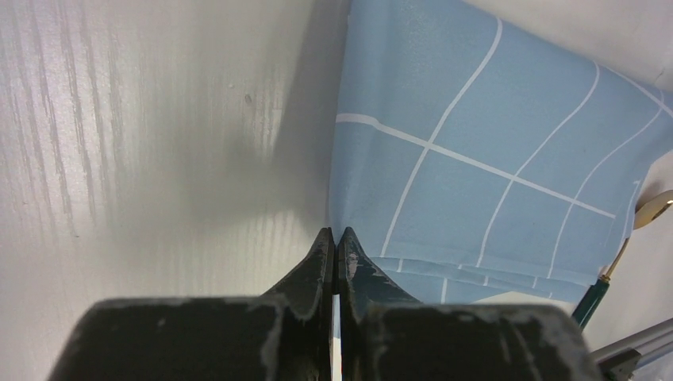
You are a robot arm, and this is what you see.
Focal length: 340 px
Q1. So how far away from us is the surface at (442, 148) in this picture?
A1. 187 millimeters

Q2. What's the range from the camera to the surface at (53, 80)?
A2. 107 millimeters

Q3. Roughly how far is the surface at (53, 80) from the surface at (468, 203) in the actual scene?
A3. 203 millimeters

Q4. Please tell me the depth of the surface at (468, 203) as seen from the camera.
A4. 212 millimeters

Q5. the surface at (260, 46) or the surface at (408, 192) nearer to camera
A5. the surface at (260, 46)

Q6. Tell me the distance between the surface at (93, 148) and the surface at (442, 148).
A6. 157 millimeters

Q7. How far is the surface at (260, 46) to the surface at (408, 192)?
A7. 104 millimeters

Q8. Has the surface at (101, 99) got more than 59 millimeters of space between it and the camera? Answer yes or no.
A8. yes

